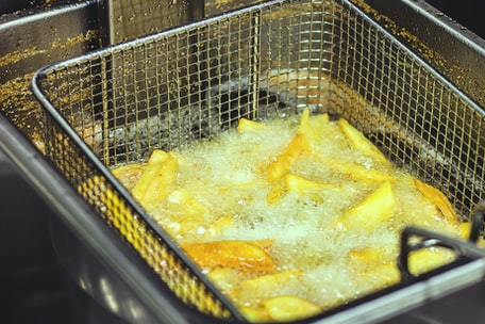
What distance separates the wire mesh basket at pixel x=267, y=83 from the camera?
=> 86.5 centimeters
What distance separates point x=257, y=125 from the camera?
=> 85.2 centimeters
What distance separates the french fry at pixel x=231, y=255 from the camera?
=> 74.7 centimeters
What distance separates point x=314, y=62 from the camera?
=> 88.0 centimeters
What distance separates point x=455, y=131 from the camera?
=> 80.4 centimeters
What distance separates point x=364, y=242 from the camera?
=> 76.9 centimeters
